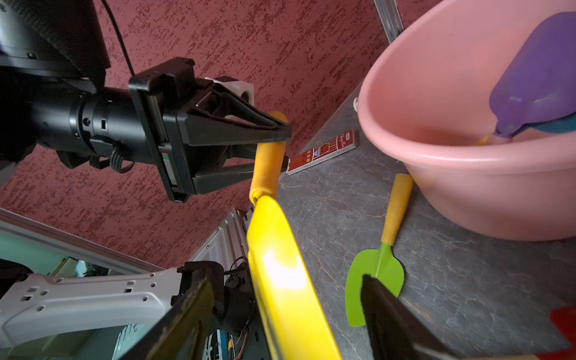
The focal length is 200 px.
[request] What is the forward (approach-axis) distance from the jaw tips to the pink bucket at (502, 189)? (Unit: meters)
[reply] 0.070 meters in the pointing direction.
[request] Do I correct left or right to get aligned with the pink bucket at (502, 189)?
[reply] Confirmed: right.
